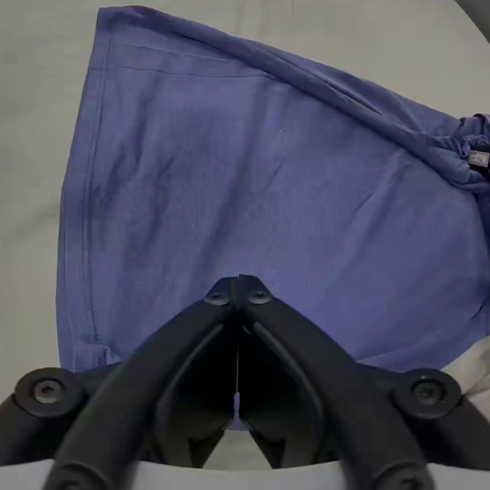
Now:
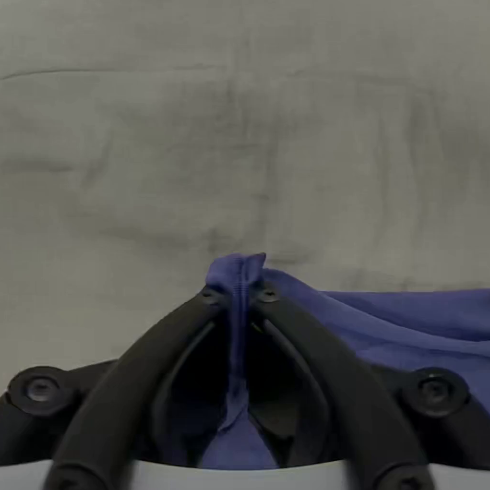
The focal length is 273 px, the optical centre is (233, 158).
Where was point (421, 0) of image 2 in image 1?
out of view
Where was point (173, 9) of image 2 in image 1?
out of view
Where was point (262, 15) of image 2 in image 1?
out of view
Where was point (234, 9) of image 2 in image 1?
out of view
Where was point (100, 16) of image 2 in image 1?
out of view
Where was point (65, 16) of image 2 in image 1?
out of view
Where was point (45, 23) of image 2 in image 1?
out of view
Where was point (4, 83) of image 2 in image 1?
out of view
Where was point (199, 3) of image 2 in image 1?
out of view
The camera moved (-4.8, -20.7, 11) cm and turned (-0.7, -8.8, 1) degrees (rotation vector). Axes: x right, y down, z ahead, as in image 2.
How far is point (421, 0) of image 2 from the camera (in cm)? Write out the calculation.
In image 1: out of view, so can't triangulate
Depth ≈ 36.4 cm
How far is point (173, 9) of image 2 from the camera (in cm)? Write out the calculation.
In image 1: out of view, so can't triangulate
Depth ≈ 27.5 cm
